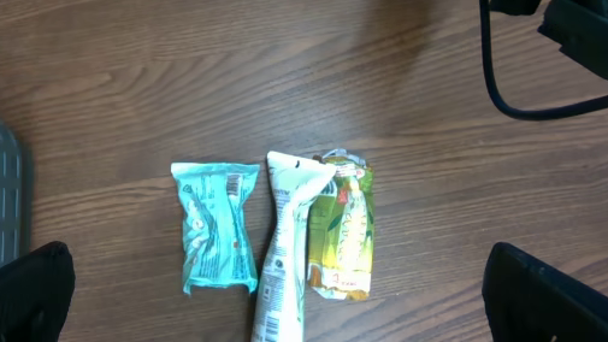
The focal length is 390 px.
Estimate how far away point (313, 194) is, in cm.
35.3
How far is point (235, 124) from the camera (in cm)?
42.1
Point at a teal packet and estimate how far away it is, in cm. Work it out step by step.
Location: (214, 184)
Edges: (215, 164), (215, 287)
Apparent size = 287 - 164 = 123 px
Actual size ~ 11.6 cm
Depth = focal length * actual size / apparent size = 390 * 11.6 / 123 = 36.8 cm
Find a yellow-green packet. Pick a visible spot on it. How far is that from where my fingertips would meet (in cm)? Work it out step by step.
Where the fingertips would meet: at (267, 265), depth ~ 9.5 cm
Yellow-green packet: at (340, 249), depth ~ 36.0 cm
Ahead = object depth - fingertip depth = 36.0 - 9.5 = 26.5 cm
Right of the fingertips ~ 6.4 cm
Down from the fingertips ~ 8.0 cm
Distance = sqrt(ahead**2 + right**2 + down**2) = sqrt(26.5**2 + 6.4**2 + 8.0**2) = 28.4 cm
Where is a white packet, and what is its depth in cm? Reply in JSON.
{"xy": [300, 175], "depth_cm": 36.5}
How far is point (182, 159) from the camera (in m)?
0.414
